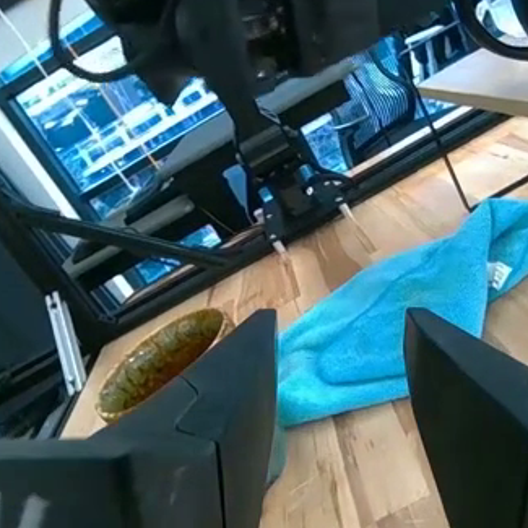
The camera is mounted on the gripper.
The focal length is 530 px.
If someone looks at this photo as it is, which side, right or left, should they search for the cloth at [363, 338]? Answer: Right
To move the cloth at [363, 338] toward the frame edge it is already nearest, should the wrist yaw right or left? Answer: Left
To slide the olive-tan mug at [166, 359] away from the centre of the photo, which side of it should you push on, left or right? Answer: Right
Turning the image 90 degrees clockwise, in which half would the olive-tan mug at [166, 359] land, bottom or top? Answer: Top
